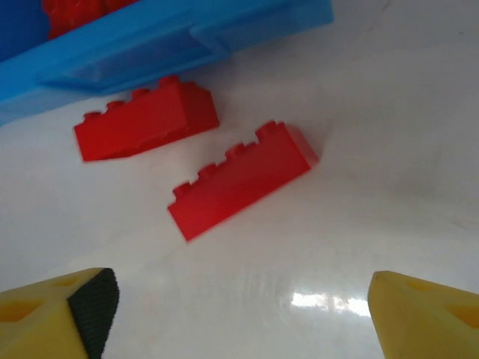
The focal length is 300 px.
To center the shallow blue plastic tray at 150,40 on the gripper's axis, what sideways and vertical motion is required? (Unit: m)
left 0.031, up 0.070
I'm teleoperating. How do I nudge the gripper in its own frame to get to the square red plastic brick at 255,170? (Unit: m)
right 0.005, up 0.024, forward 0.035
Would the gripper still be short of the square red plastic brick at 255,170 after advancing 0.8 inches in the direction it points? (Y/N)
Y.
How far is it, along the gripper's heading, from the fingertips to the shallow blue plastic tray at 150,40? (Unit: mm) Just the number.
38
